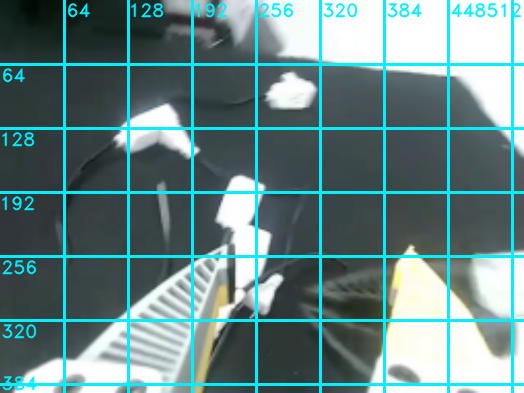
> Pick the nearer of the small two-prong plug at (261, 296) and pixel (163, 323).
Pixel (163, 323)
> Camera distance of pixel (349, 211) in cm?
41.6 cm
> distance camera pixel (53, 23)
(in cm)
44.5 cm
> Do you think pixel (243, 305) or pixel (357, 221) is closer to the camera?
Pixel (243, 305)
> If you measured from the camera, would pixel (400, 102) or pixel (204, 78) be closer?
Pixel (204, 78)
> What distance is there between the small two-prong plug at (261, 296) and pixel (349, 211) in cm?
16.3 cm
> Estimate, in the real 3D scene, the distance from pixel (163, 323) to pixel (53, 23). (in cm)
47.4 cm
